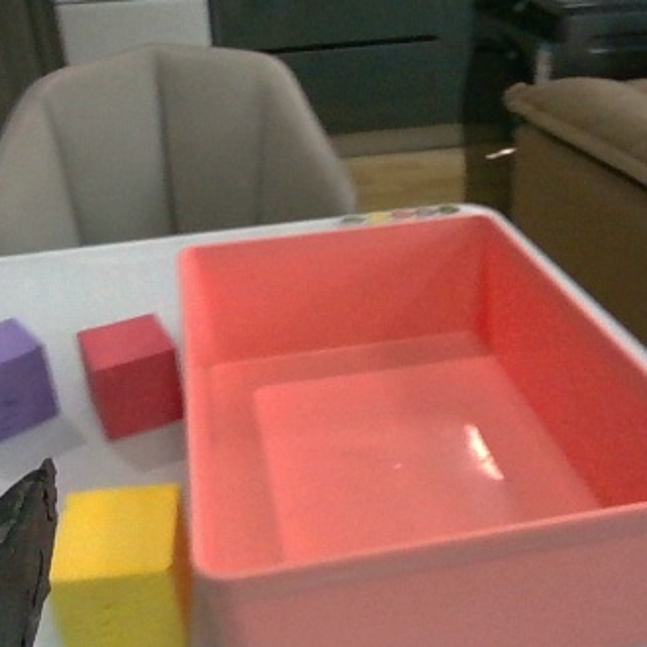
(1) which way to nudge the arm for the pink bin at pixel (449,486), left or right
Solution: The answer is right.
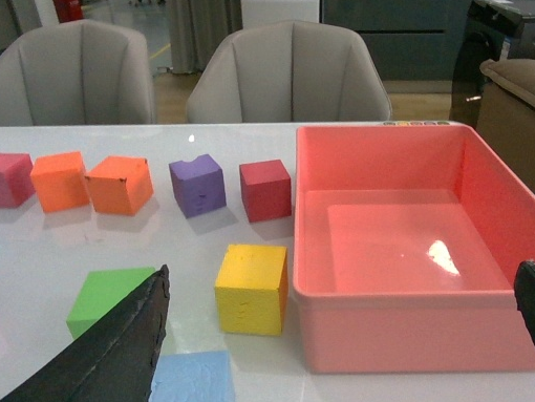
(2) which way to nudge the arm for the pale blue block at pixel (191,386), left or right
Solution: The answer is left.
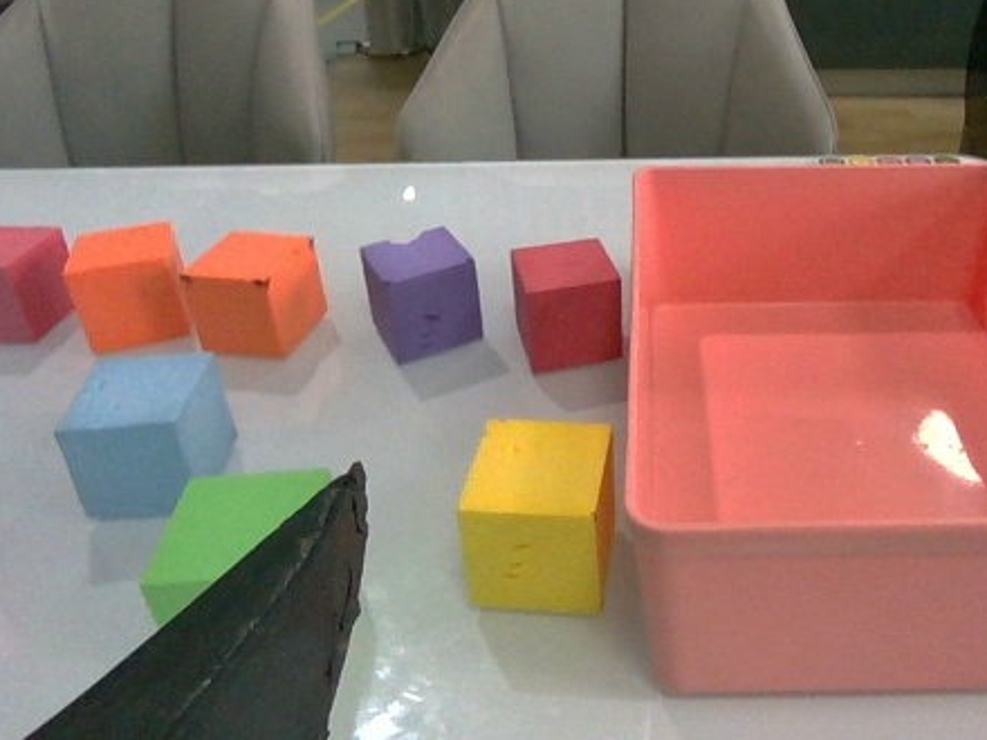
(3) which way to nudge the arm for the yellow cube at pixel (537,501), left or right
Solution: The answer is left.
